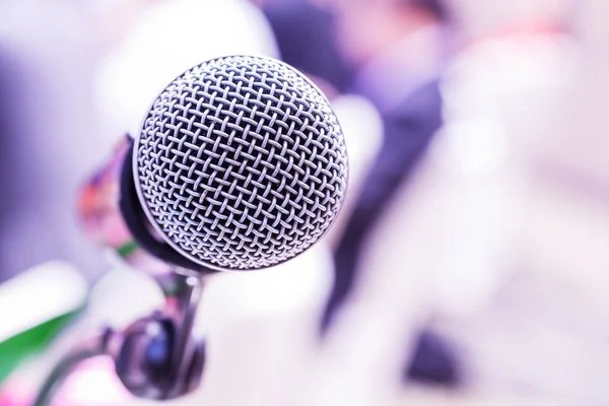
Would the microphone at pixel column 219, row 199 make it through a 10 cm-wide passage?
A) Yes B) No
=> A)
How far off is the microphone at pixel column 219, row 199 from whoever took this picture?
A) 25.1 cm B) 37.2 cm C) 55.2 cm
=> A)
